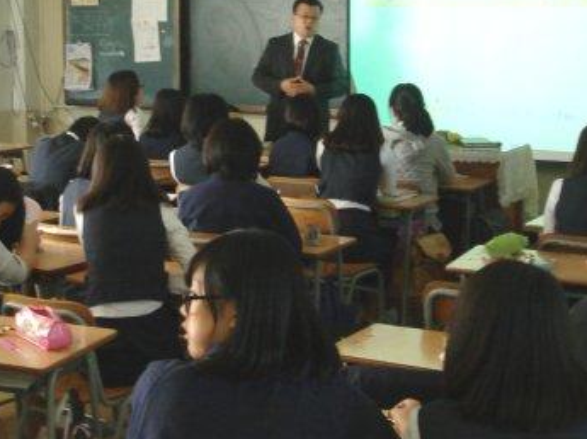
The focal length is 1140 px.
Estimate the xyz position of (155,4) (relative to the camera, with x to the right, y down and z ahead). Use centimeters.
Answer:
(-112, -176, 923)

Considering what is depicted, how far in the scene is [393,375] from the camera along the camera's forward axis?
105 inches

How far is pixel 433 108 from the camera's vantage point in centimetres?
822

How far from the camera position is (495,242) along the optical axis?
4.27m

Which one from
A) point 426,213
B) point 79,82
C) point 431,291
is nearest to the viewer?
point 431,291

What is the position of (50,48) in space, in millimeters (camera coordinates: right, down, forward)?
(-2186, -1535, 10151)

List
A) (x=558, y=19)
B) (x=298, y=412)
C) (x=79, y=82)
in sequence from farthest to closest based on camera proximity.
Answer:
(x=79, y=82)
(x=558, y=19)
(x=298, y=412)

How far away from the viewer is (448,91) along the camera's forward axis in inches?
320

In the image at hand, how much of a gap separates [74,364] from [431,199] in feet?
9.83

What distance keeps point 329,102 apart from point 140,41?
82.4 inches

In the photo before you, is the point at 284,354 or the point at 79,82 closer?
the point at 284,354

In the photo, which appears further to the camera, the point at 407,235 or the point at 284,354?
the point at 407,235

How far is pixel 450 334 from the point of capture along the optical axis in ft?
6.86

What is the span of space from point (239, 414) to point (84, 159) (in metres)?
2.97

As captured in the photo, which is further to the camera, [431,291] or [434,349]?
[431,291]

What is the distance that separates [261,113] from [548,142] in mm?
2352

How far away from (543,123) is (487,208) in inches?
37.2

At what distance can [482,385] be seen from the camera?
6.45 feet

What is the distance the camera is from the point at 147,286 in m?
3.92

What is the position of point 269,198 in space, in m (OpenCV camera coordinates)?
(-0.10, -0.09, 4.58)

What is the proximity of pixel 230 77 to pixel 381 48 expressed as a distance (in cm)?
142

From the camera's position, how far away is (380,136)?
584 centimetres

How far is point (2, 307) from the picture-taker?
4.02 metres
